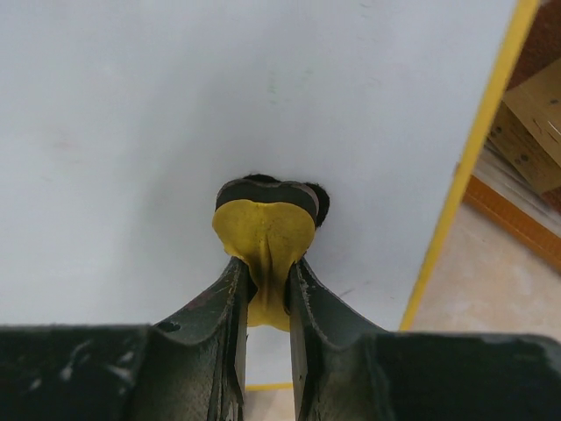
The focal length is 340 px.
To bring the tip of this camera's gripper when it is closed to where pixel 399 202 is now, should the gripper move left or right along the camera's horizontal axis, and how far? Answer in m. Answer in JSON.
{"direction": "right", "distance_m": 0.052}

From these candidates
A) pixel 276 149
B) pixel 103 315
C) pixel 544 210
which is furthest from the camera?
pixel 544 210

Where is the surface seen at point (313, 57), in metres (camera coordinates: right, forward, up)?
(0.010, 0.106, 0.048)

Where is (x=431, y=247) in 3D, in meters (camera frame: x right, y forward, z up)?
(0.069, 0.157, -0.016)

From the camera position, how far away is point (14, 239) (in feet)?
0.47

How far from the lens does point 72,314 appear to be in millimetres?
172

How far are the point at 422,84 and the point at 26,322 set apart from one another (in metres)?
0.21

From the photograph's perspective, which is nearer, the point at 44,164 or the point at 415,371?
the point at 415,371

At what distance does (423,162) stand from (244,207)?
0.07 m

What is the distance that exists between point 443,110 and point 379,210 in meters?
0.04

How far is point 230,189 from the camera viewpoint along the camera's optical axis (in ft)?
0.39

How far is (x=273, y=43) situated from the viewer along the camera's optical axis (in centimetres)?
10.4

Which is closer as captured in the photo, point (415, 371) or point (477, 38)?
point (415, 371)

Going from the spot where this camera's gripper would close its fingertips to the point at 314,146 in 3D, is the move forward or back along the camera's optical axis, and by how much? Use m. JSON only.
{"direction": "back", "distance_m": 0.026}

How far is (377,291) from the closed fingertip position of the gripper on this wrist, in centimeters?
6.0

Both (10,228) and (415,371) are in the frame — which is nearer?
(415,371)

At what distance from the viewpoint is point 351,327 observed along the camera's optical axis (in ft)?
0.25

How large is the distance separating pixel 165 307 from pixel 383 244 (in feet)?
0.37

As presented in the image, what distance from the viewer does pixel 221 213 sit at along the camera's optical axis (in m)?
0.12

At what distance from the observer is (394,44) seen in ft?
0.34

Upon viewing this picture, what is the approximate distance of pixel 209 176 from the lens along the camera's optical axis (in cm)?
12.9

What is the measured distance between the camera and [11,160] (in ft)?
0.40

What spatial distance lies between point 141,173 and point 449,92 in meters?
0.11

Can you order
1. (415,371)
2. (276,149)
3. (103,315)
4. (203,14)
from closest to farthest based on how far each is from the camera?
(415,371) < (203,14) < (276,149) < (103,315)

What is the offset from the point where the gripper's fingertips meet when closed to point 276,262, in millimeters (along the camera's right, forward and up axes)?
(2, -25, 2)

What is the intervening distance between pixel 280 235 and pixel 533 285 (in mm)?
269

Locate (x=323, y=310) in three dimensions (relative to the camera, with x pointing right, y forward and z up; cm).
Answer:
(1.1, 8.6, -2.4)
